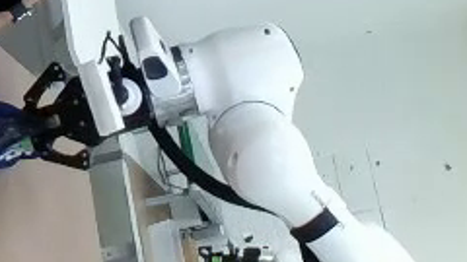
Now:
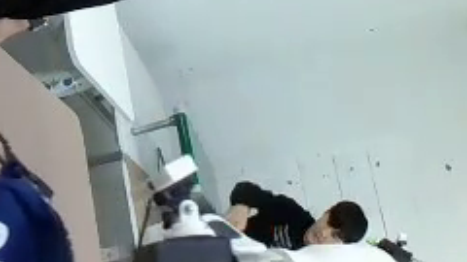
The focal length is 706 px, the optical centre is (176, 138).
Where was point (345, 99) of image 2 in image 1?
[345, 99]
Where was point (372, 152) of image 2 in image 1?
[372, 152]
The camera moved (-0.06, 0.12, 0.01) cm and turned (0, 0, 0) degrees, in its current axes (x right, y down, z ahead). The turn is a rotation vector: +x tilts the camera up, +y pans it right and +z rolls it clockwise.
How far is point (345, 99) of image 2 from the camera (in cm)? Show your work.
Match in image 1: (345, 99)
Lens distortion: small
Without the rotation = (345, 99) rotated by (0, 0, 0) degrees = (345, 99)
Parallax in x = 345 − 345 = 0 px, too small to triangulate
Depth ≈ 386.0 cm
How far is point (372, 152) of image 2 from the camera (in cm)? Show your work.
Match in image 1: (372, 152)
Lens distortion: too large to triangulate
Depth ≈ 373.2 cm
